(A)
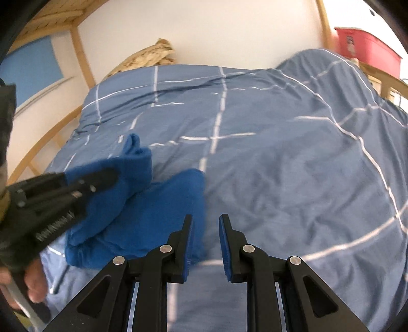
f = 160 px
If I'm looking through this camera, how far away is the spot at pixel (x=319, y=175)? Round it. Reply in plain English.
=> Seen from the camera, the spot at pixel (x=319, y=175) lies at a depth of 20 centimetres.
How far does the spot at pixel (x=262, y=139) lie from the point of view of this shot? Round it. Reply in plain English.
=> The depth at the spot at pixel (x=262, y=139) is 29 centimetres.
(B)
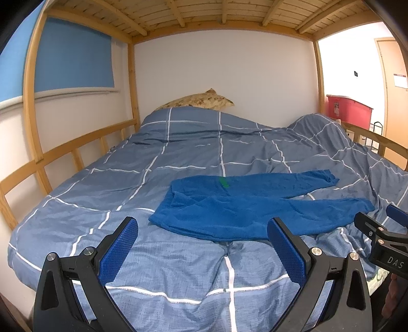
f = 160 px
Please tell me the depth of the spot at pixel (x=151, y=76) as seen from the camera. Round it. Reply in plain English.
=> The depth at the spot at pixel (x=151, y=76) is 126 centimetres.
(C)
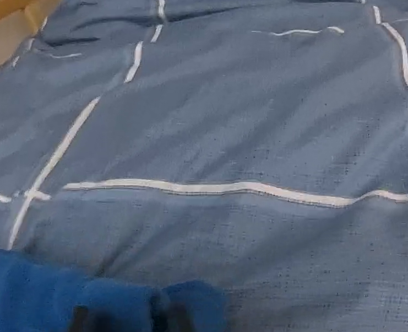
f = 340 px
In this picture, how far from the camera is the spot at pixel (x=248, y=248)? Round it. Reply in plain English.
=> The distance from the camera to the spot at pixel (x=248, y=248) comes out to 19 centimetres.
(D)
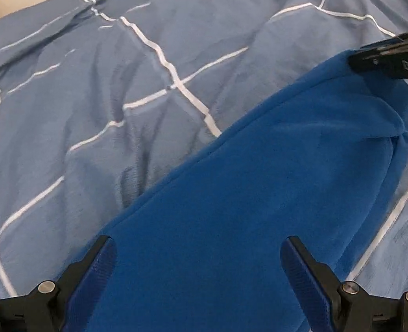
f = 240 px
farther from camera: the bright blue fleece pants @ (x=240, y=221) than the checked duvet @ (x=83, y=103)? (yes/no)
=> no
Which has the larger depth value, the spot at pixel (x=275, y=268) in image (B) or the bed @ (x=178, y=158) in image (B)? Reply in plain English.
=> From the camera's viewpoint, the farther of the spot at pixel (x=275, y=268) in image (B) and the bed @ (x=178, y=158) in image (B) is the bed @ (x=178, y=158) in image (B).
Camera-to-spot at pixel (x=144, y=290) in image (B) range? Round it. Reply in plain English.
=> Seen from the camera, the spot at pixel (x=144, y=290) in image (B) lies at a depth of 18 centimetres.
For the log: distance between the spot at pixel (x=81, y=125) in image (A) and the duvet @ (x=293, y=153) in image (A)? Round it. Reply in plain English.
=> The distance from the spot at pixel (x=81, y=125) in image (A) to the duvet @ (x=293, y=153) in image (A) is 105 centimetres.
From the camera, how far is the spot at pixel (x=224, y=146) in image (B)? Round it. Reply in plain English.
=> The distance from the camera to the spot at pixel (x=224, y=146) in image (B) is 82 centimetres.
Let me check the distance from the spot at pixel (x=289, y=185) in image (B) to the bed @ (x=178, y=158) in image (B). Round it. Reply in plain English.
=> The direct distance between the spot at pixel (x=289, y=185) in image (B) and the bed @ (x=178, y=158) in image (B) works out to 48 centimetres.
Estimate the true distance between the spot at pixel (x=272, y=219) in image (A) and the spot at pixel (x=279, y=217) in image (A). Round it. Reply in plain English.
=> Taking depth into account, the spot at pixel (x=272, y=219) in image (A) and the spot at pixel (x=279, y=217) in image (A) are 1 centimetre apart.
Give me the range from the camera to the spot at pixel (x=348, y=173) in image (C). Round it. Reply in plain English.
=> Judging by eye, the spot at pixel (x=348, y=173) in image (C) is 21 centimetres from the camera.
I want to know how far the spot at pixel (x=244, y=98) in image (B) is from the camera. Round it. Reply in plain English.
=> The spot at pixel (x=244, y=98) in image (B) sits 127 centimetres from the camera.
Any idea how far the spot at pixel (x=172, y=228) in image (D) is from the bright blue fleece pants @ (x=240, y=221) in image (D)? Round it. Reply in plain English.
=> The distance separating the spot at pixel (x=172, y=228) in image (D) and the bright blue fleece pants @ (x=240, y=221) in image (D) is roughly 5 centimetres.
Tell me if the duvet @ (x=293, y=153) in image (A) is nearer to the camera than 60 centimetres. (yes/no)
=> yes
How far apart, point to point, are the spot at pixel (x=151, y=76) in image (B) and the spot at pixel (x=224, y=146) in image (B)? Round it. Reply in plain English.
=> The real-world distance between the spot at pixel (x=151, y=76) in image (B) and the spot at pixel (x=224, y=146) in image (B) is approximately 111 centimetres.
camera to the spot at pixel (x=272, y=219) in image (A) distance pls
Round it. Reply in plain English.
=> From where the picture was taken, the spot at pixel (x=272, y=219) in image (A) is about 18 centimetres away.
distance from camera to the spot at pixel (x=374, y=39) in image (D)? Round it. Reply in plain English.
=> The picture puts the spot at pixel (x=374, y=39) in image (D) at a depth of 25 centimetres.
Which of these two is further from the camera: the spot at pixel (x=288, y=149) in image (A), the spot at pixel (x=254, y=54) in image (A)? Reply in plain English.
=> Between the spot at pixel (x=254, y=54) in image (A) and the spot at pixel (x=288, y=149) in image (A), the one that lies farther from the camera is the spot at pixel (x=254, y=54) in image (A).
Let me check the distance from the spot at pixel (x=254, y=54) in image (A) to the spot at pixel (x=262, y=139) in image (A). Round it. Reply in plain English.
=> The actual distance between the spot at pixel (x=254, y=54) in image (A) and the spot at pixel (x=262, y=139) in image (A) is close to 84 centimetres.
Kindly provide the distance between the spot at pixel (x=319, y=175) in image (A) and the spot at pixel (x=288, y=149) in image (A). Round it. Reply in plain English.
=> The vector from the spot at pixel (x=319, y=175) in image (A) to the spot at pixel (x=288, y=149) in image (A) has a length of 8 centimetres.
